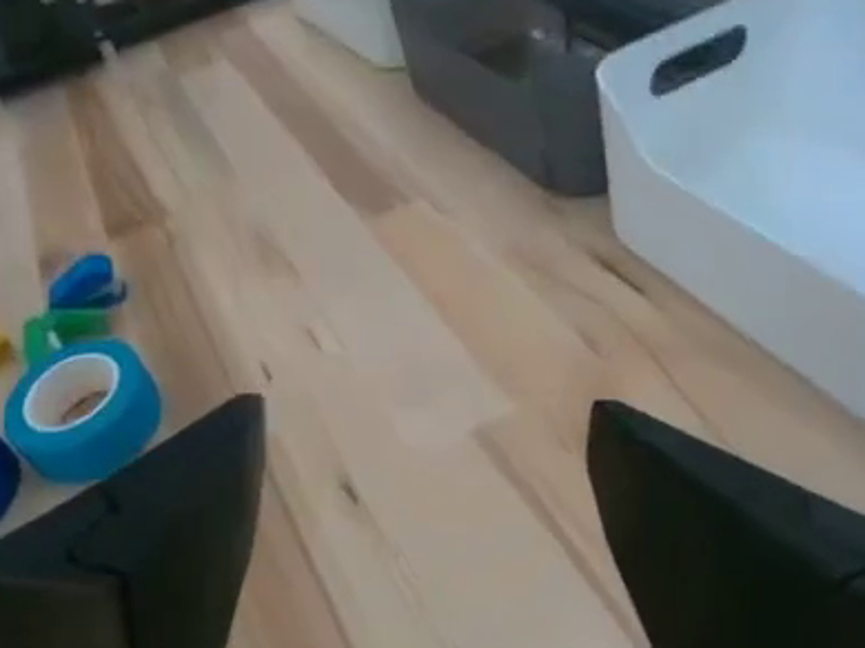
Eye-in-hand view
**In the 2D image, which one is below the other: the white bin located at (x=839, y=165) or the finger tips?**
The finger tips appear below the white bin located at (x=839, y=165) in the 2D image.

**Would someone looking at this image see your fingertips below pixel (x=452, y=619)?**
No.

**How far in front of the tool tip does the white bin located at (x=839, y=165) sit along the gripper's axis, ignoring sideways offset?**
Around 25.4 cm to go.

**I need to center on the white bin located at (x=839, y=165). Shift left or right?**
Right, I think.

